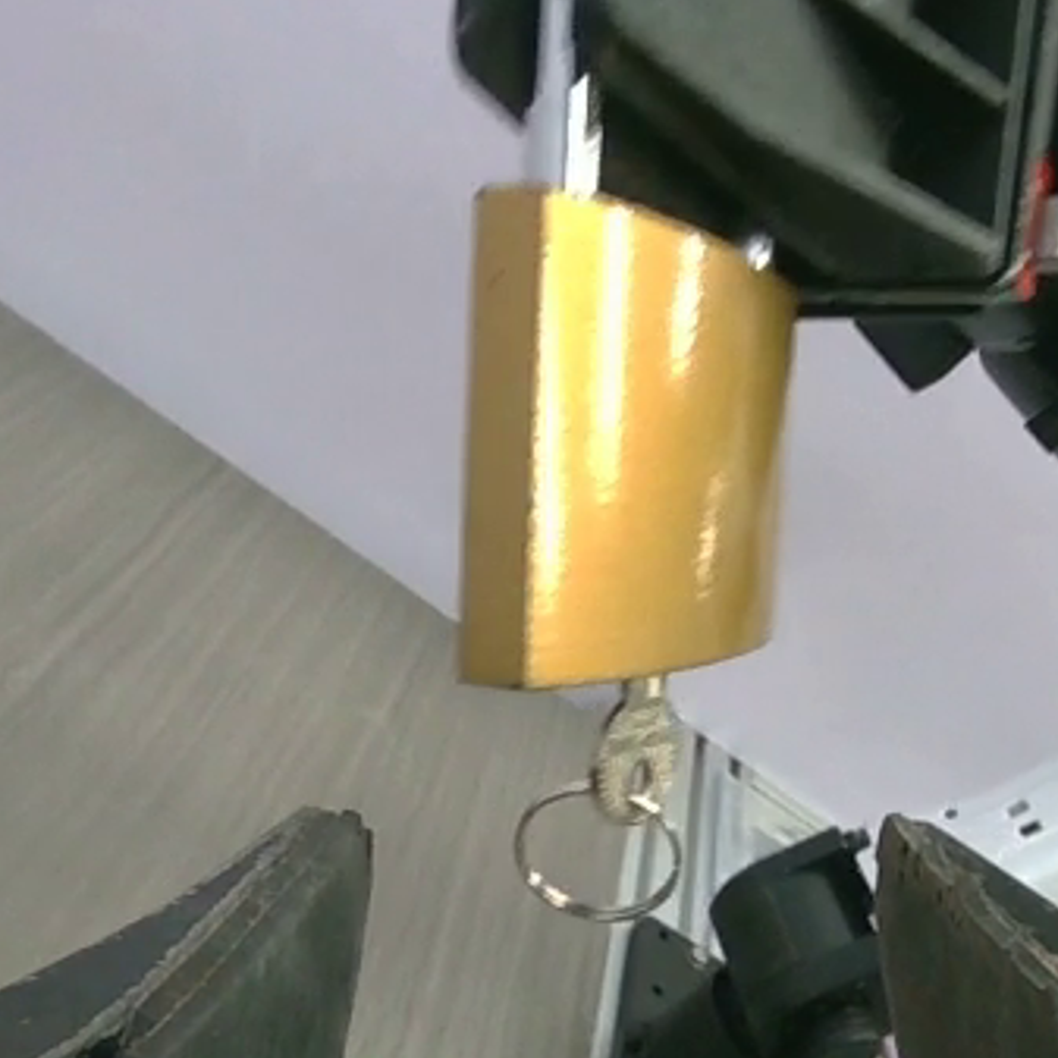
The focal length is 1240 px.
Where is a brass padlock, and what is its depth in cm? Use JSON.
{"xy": [629, 337], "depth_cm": 12.6}
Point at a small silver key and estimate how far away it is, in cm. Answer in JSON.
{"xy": [642, 729], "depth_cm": 15.2}
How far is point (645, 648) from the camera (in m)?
0.136
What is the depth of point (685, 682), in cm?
81.6
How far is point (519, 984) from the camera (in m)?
0.557
